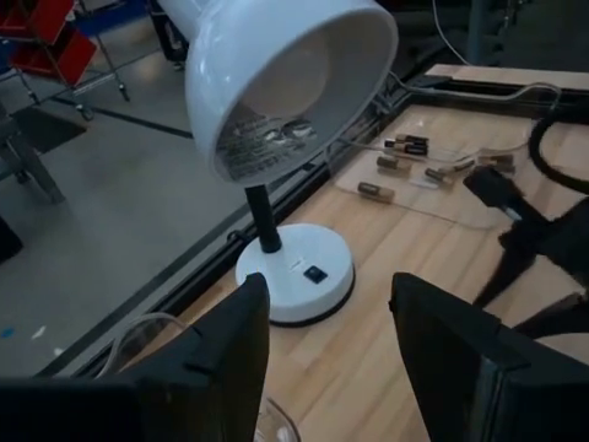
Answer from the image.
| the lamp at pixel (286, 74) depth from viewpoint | 21 cm |
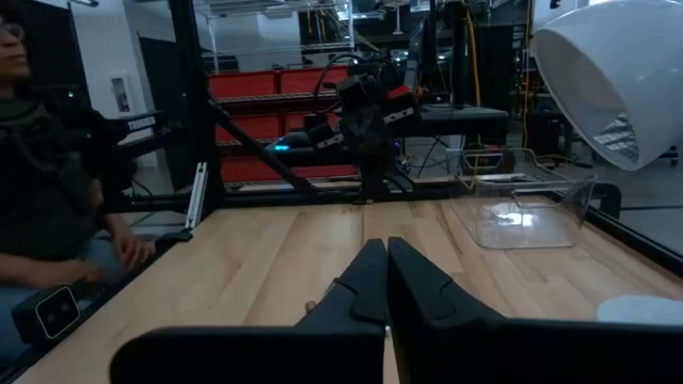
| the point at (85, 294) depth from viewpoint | 44 cm |
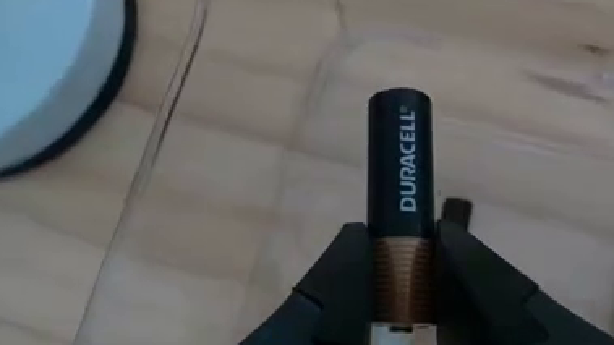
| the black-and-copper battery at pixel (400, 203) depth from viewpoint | 10 cm |
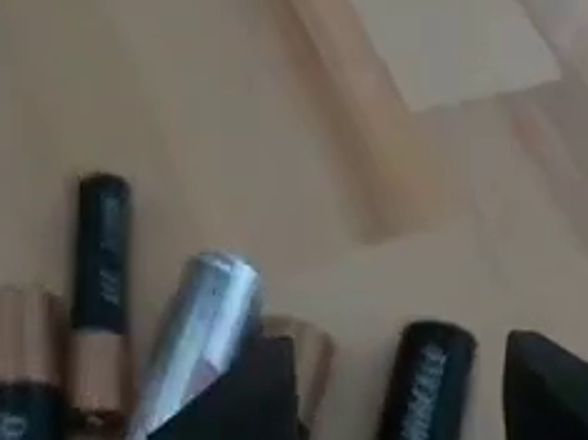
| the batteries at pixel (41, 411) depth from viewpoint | 12 cm |
